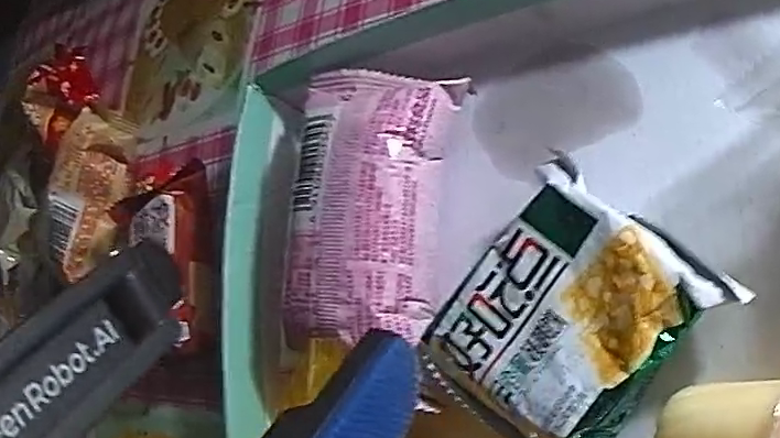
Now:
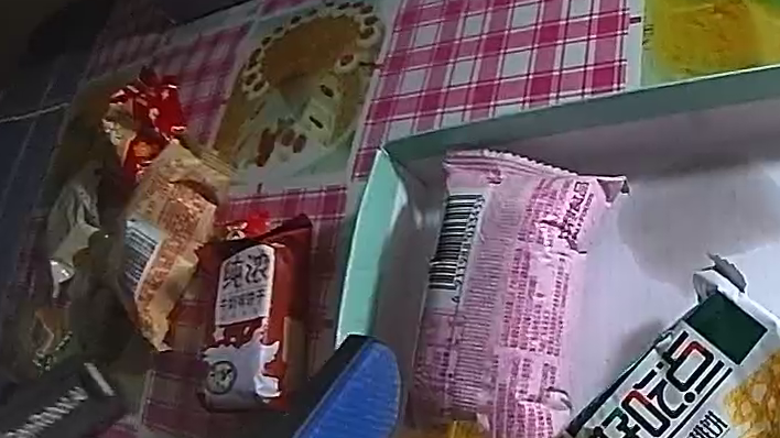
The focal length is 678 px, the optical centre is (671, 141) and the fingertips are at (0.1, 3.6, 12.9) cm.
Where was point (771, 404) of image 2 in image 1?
[607, 298]
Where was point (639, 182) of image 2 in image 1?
[491, 81]
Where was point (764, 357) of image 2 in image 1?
[597, 249]
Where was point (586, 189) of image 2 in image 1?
[429, 95]
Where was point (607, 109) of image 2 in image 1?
[453, 12]
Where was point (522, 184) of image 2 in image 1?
[367, 97]
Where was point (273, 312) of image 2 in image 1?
[177, 258]
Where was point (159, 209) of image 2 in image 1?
[75, 178]
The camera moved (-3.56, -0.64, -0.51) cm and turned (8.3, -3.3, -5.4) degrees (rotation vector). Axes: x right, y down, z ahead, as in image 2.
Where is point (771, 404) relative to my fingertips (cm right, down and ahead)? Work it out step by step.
Match in image 1: (607, 298)
Lens distortion: large, but it mostly cancels out here
With the camera's turn undone = (607, 298) rotated by (-8.3, 3.3, 5.4) degrees = (624, 399)
Disparity in x = 624 − 771 = -147 px
Pixels from centre = 624 − 671 = -47 px
Depth = (focal length × move right − pixels from centre × move ahead) ÷ disparity = (678 × (-3.56) − (-47) × (-0.51)) ÷ (-147) = (-2413.68 − 23.97) ÷ (-147) = -2437.65 ÷ (-147) = 16.6 cm
Right of the camera ≈ 2.6 cm
Down from the camera ≈ 6.8 cm
From the fingertips = (right, down, depth) − fingertips = (2.6, 6.8, 16.6) − (0.1, 3.6, 12.9) = (2.5, 3.2, 3.7) cm
Between the fingers? no
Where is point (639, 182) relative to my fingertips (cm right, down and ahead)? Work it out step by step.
Match in image 1: (491, 81)
Lens distortion: small
With the camera's turn undone = (491, 81) rotated by (-8.3, 3.3, 5.4) degrees = (535, 165)
Disparity in x = 535 − 639 = -104 px
Pixels from centre = 535 − 671 = -136 px
Depth = (focal length × move right − pixels from centre × move ahead) ÷ disparity = (678 × (-3.56) − (-136) × (-0.51)) ÷ (-104) = (-2413.68 − 69.36) ÷ (-104) = -2483.04 ÷ (-104) = 23.9 cm
Right of the camera = (x − centre x) × depth ÷ focal length = (639 − 671) × 23.9 ÷ 678 = -1.1 cm
Down from the camera = (y − centre y) × depth ÷ focal length = (182 − 141) × 23.9 ÷ 678 = 1.4 cm
From the fingertips = (right, down, depth) − fingertips = (-1.1, 1.4, 23.9) − (0.1, 3.6, 12.9) = (-1.2, -2.2, 11.0) cm
Between the fingers? no
